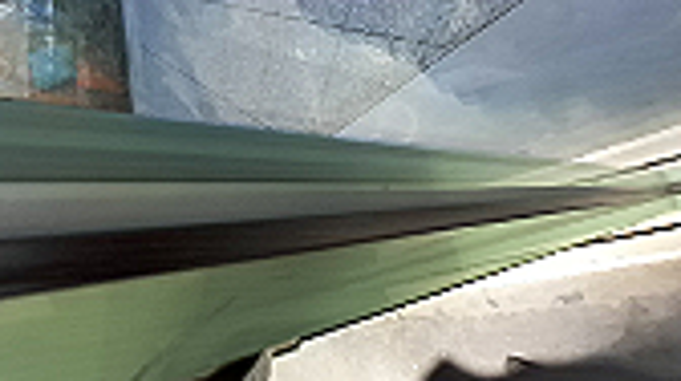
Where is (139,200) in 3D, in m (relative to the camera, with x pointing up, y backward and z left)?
(-0.003, -0.123, 0.067)

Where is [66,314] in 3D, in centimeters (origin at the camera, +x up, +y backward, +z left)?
(-3.4, -10.1, 7.6)

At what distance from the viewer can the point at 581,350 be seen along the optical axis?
84.6 cm

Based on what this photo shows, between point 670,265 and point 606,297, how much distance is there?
14.0 cm

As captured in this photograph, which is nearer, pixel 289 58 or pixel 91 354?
pixel 91 354

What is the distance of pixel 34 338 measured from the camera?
0.097 meters

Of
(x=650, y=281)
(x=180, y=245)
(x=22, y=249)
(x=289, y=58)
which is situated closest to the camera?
(x=22, y=249)

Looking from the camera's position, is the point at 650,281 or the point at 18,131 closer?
the point at 18,131

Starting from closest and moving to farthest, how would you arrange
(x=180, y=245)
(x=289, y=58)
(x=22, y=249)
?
(x=22, y=249) < (x=180, y=245) < (x=289, y=58)

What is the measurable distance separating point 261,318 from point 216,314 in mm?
18

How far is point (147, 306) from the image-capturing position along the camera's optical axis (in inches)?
4.54

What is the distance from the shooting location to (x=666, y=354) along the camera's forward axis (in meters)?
0.737

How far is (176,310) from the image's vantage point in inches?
4.73

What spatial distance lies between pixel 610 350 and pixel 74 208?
1.032m

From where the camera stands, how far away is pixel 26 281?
0.086 meters

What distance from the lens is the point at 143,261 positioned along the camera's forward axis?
104 mm

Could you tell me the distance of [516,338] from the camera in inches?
37.86

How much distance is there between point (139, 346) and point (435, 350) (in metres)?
1.186

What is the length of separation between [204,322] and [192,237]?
3.3cm

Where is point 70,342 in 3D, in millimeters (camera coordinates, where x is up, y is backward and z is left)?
(-44, -104, 77)

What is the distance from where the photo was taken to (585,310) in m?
0.841

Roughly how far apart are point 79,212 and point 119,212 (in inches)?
0.41

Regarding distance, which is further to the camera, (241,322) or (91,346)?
(241,322)
